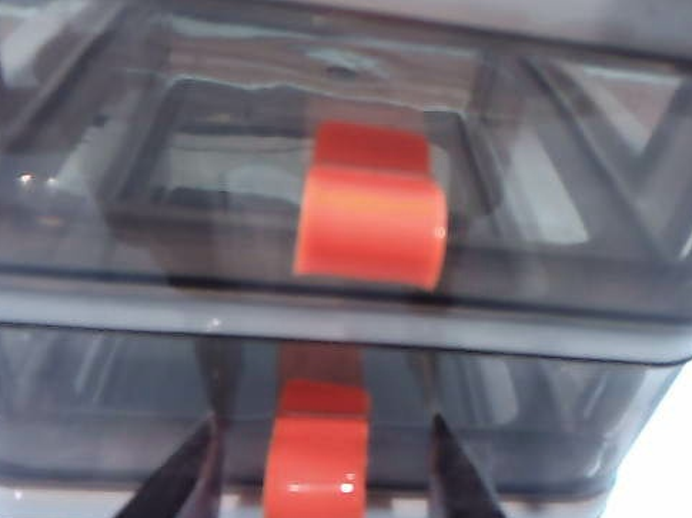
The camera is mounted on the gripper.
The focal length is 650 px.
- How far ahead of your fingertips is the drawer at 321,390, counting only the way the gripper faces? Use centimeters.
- 0.9 cm
